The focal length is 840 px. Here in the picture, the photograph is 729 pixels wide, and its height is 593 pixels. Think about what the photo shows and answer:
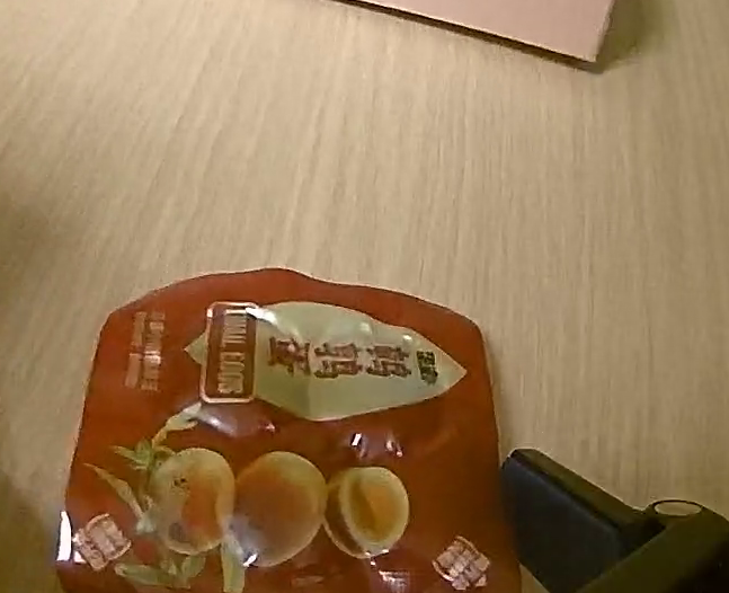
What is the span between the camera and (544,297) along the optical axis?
20.5cm

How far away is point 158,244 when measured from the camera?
7.67 inches

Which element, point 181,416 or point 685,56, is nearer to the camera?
point 181,416

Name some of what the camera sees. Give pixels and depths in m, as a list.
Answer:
- red snack packet (289,452): 0.149 m

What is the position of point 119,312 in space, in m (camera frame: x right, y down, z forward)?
(-0.050, 0.003, 0.168)

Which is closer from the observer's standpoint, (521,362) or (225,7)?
(521,362)

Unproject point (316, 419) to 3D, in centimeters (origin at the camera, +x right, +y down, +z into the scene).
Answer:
(-0.9, 2.2, 15.3)

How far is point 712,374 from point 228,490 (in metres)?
0.126

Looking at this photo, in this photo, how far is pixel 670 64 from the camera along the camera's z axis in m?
0.277

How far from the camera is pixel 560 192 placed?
0.228 m

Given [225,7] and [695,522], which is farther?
[225,7]

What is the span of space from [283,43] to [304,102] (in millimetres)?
28

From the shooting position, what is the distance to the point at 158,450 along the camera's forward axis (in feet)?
0.478

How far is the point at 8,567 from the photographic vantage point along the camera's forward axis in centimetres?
14.4

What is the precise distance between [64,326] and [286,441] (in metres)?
0.062

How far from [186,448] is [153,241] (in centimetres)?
6.6

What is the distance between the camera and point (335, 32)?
0.254 meters

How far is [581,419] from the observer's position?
18.6 cm
